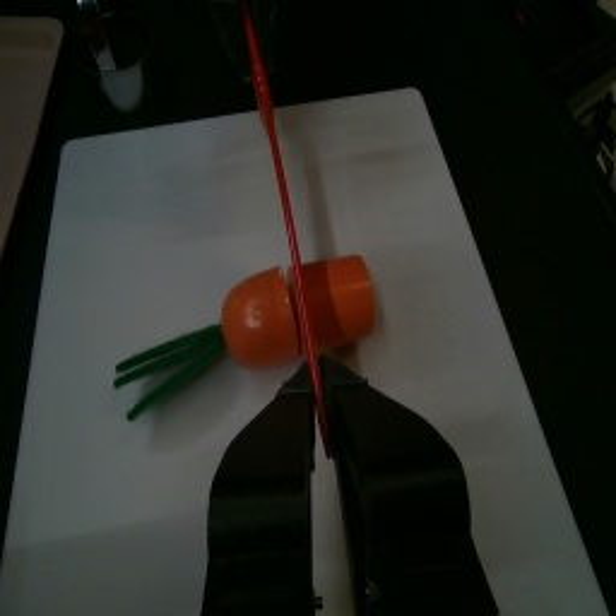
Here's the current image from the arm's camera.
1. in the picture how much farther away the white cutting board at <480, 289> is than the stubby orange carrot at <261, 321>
5.0 centimetres
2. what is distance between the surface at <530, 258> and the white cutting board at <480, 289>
4.0 centimetres
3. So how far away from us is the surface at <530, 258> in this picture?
23.1 centimetres
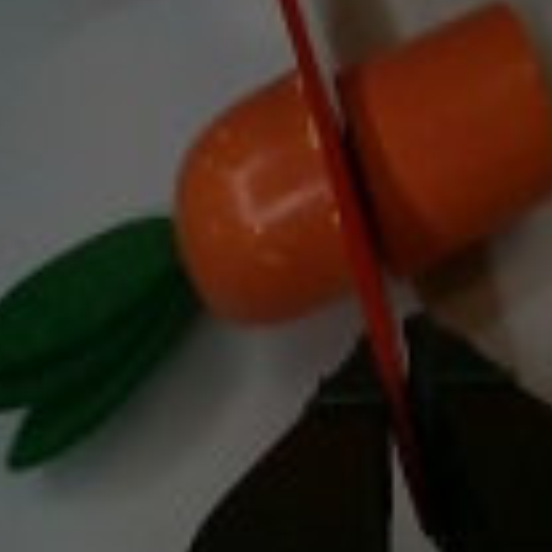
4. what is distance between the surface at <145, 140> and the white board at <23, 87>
3.3 centimetres
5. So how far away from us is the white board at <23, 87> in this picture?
20.6 centimetres
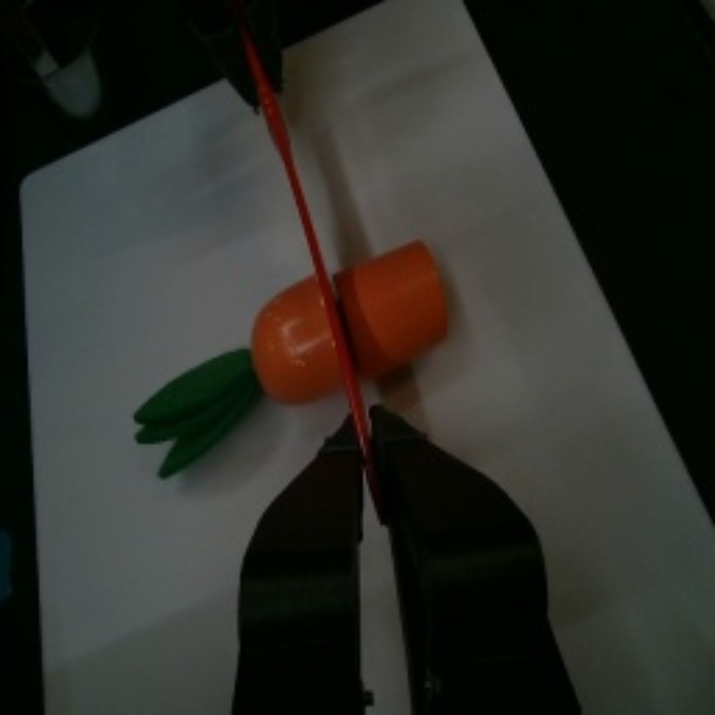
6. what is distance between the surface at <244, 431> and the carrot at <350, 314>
6.3 centimetres
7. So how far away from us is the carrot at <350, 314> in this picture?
16.3 centimetres
